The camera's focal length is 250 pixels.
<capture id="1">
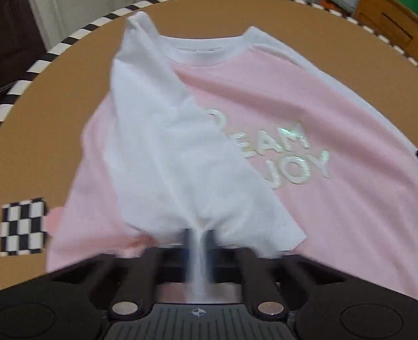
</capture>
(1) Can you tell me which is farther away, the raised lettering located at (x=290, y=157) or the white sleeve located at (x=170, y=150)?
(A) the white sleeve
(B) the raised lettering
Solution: B
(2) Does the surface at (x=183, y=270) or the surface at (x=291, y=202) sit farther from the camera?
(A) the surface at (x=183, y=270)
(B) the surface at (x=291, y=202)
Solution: B
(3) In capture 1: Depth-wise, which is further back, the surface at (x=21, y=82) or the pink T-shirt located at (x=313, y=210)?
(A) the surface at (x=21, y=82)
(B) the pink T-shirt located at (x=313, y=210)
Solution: A
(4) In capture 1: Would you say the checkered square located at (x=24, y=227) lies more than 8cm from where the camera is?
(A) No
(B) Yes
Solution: B
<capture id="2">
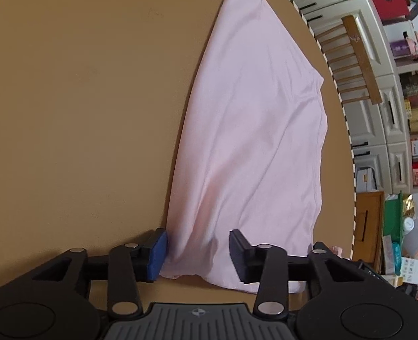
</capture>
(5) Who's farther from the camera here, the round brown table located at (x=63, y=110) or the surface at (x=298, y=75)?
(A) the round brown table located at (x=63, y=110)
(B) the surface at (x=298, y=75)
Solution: B
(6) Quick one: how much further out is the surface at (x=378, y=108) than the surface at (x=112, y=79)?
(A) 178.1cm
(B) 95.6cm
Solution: B
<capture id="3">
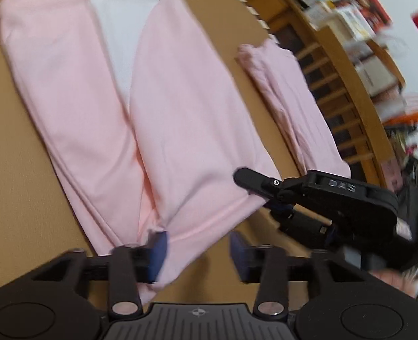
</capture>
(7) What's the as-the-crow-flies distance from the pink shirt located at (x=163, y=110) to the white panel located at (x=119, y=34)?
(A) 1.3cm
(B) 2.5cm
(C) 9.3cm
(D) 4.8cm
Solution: C
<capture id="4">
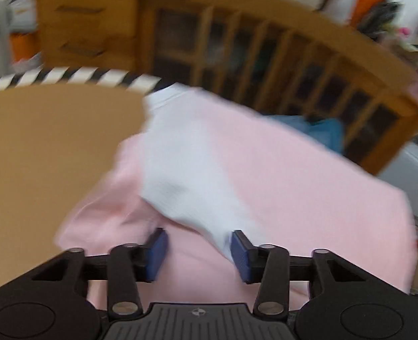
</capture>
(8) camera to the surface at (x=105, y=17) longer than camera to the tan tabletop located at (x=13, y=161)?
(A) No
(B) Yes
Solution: B
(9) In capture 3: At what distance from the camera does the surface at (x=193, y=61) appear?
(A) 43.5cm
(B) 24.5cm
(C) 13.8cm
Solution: B
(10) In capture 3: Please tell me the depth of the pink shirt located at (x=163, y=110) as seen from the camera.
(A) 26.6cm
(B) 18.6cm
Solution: B
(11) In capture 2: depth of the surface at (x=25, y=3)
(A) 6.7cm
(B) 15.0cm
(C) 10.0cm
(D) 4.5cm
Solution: C
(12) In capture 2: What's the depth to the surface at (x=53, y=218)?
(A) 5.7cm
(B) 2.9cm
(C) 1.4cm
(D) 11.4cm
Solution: D
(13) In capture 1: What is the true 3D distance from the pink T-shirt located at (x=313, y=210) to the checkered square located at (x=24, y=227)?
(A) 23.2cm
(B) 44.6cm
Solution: A
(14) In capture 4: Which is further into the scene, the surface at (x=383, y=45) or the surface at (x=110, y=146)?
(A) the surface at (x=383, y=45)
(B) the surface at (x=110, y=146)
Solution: A
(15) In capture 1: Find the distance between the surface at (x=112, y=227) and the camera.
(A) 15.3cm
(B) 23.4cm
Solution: A
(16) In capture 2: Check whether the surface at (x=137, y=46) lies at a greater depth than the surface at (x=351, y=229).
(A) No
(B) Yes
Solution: A
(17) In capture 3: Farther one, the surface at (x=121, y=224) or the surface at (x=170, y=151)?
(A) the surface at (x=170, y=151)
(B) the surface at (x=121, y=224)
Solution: A
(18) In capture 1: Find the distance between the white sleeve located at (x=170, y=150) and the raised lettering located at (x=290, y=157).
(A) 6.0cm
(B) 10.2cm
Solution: B
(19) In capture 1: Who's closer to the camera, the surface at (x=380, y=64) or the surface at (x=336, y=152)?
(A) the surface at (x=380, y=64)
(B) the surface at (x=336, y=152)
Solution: B
